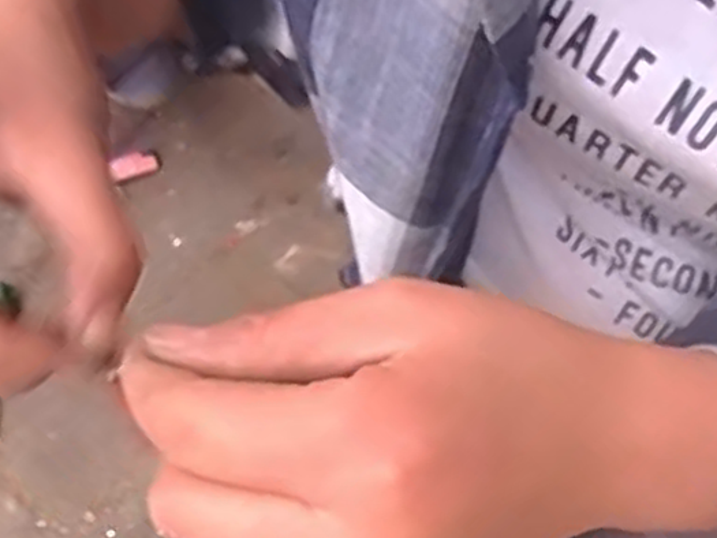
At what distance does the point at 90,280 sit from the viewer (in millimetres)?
247

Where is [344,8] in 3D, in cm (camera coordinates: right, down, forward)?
(-0.3, -7.0, 26.7)

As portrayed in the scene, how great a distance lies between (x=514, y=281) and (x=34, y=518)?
57.3 cm

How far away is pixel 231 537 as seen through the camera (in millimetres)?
198

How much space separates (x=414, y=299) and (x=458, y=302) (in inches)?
0.43

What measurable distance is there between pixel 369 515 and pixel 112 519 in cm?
64.9

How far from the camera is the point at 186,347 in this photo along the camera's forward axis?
217mm

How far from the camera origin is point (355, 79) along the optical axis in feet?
0.908

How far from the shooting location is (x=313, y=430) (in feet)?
0.617

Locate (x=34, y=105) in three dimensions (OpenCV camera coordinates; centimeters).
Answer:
(-8.3, -4.1, 25.5)

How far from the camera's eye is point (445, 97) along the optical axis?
0.851 ft

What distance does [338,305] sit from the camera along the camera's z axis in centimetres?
22.2

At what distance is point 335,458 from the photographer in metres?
0.186

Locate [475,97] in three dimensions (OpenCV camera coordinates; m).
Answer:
(0.032, -0.045, 0.256)

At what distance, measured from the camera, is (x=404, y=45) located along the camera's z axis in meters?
0.262
